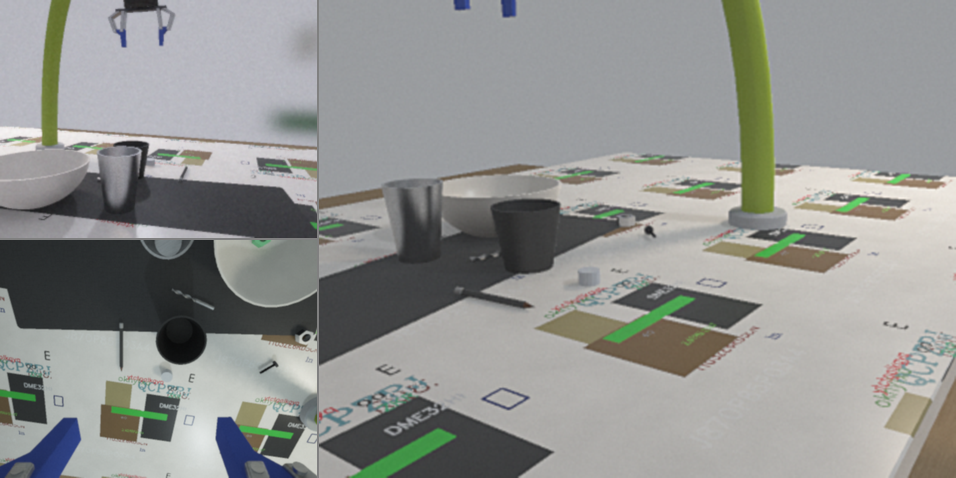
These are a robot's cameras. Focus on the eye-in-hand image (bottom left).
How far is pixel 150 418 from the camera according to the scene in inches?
18.43

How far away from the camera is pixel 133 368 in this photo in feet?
1.38

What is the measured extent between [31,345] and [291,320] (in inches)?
21.09

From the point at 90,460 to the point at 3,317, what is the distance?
41.3 centimetres

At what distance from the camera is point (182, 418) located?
18.17 inches

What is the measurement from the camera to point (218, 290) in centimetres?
34.6

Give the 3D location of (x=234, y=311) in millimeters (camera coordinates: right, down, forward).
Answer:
(148, -93, 358)

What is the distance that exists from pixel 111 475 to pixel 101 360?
0.36 meters

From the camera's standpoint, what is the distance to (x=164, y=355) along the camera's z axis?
1.053 feet

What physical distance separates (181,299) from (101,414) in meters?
0.33

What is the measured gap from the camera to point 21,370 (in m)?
0.44

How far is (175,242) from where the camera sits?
32.0cm

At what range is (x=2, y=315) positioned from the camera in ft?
1.29

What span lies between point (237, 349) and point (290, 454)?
343 millimetres

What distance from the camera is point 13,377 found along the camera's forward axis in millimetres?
447

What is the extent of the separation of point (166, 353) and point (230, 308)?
15.4cm

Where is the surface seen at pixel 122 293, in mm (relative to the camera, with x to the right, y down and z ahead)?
(-69, -125, 360)

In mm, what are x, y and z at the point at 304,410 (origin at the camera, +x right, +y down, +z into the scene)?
(339, 118, 420)
